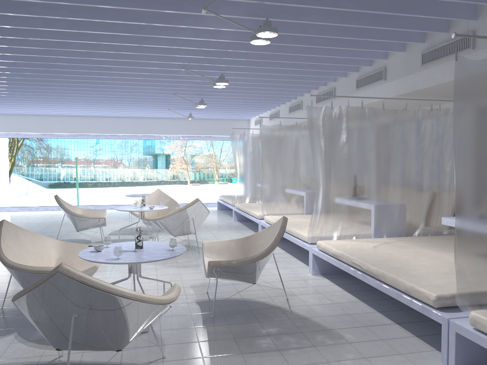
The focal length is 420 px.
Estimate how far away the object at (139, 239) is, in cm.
333.6
